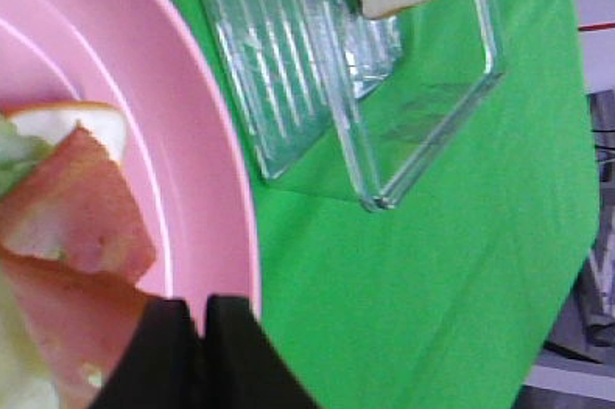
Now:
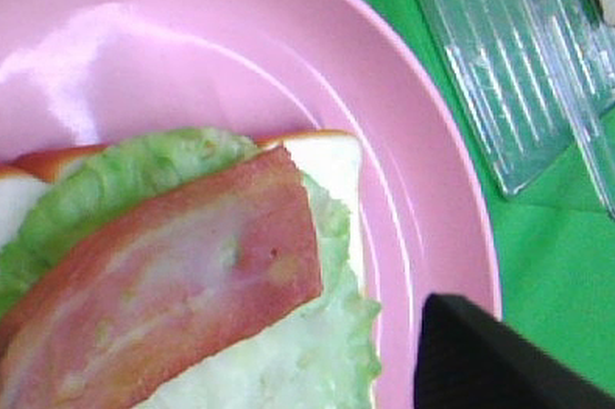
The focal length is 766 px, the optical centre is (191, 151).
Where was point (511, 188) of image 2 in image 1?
[272, 173]
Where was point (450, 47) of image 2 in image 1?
[221, 23]
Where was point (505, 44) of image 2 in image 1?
[274, 25]
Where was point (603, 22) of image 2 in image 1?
[361, 14]
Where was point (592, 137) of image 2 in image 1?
[351, 124]
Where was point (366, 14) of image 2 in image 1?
out of view
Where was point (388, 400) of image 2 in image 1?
hidden
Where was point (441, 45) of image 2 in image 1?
[212, 20]
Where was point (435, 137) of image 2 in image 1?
[204, 118]
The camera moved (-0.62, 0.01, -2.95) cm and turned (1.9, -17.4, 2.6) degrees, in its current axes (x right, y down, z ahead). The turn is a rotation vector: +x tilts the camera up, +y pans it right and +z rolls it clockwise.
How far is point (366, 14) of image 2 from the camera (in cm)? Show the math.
Match in image 1: out of view, so can't triangulate
Depth by eye: about 21.7 cm
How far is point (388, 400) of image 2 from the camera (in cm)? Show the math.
Match in image 1: hidden, so can't triangulate
Depth by eye: about 24.3 cm
